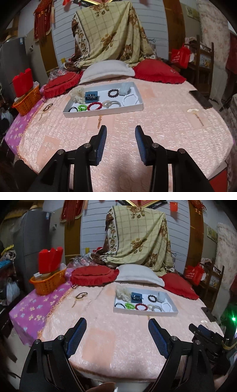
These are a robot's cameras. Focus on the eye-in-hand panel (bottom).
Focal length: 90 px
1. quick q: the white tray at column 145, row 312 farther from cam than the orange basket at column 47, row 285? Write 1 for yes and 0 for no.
0
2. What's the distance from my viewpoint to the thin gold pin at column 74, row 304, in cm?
44.3 centimeters.
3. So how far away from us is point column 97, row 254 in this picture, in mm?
1153 millimeters.
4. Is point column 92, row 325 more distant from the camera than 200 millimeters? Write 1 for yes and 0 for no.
1
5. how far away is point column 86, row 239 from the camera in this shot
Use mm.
1188 millimeters.
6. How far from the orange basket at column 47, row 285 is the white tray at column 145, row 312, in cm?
61.6 centimeters.
